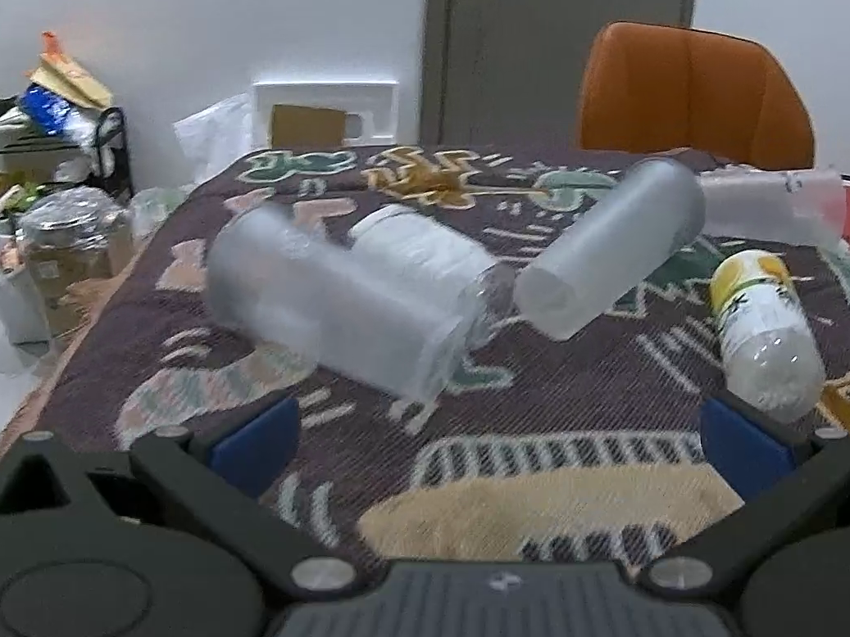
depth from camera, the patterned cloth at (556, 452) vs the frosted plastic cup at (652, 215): closer
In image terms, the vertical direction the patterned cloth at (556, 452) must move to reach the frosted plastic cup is up.
